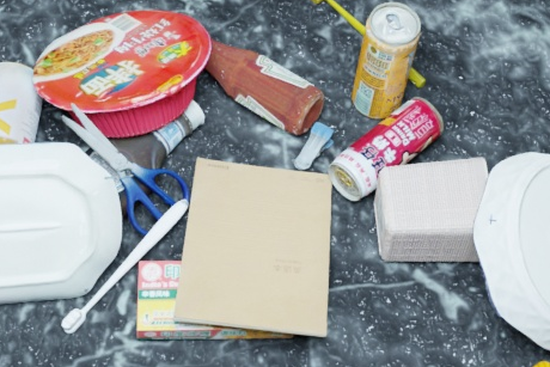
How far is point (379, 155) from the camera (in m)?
1.173
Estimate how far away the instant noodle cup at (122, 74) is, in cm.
118.3
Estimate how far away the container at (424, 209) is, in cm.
114.7
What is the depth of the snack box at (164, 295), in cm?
110.4
